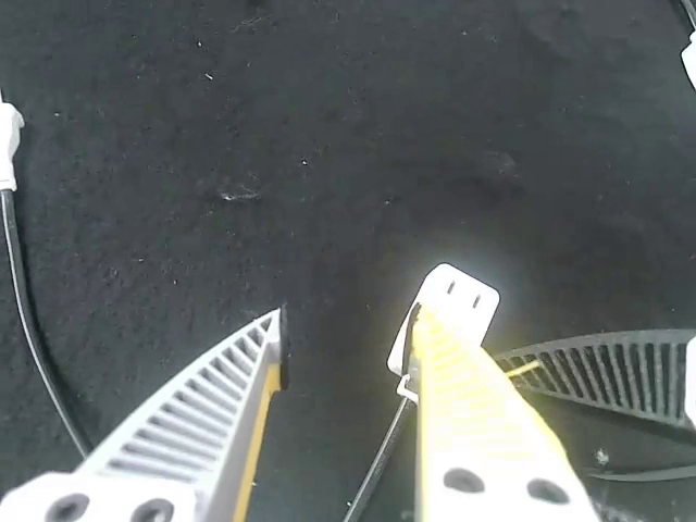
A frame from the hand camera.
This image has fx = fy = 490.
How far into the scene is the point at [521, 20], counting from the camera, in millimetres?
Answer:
Maybe 292 mm.
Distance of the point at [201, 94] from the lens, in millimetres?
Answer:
249 mm from the camera.
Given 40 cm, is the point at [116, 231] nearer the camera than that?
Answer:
yes
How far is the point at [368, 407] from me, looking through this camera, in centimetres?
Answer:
The depth is 20.0 cm.
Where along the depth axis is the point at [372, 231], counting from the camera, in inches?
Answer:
Maybe 9.1 in.
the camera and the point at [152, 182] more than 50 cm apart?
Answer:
no
